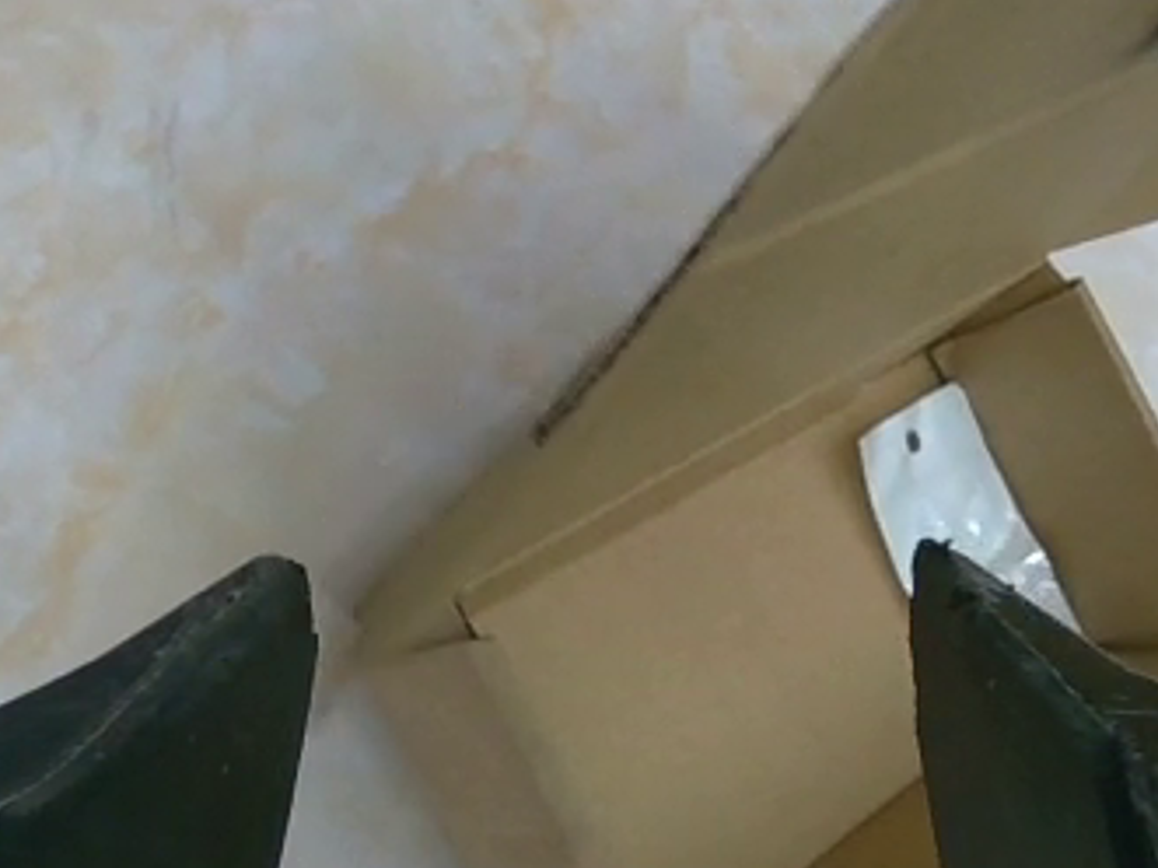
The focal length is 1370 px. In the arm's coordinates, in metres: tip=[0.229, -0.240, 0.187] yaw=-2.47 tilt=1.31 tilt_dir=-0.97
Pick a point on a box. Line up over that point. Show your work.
Box: at (753, 764)
Spot straight below the gripper: (452, 767)
Offset right in the picture ~ 0.078 m
Offset up in the picture ~ 0.012 m
Picture right, in the arm's axes = (cos(yaw), sin(yaw)) = (cos(-2.47), sin(-2.47)) = (-0.783, -0.622)
Picture up, in the arm's axes = (-sin(yaw), cos(yaw)) = (0.622, -0.783)
Move = offset right * picture right + offset up * picture up = 0.078 * (-0.783, -0.622) + 0.012 * (0.622, -0.783) = (-0.054, -0.058) m
New position = tip + move = (0.229, -0.240) + (-0.054, -0.058) = (0.175, -0.298) m
Length of the move = sqrt((-0.054)**2 + (-0.058)**2) = 0.079 m
Already lined up (within 0.02 m)? 0.079 >= 0.02, so no
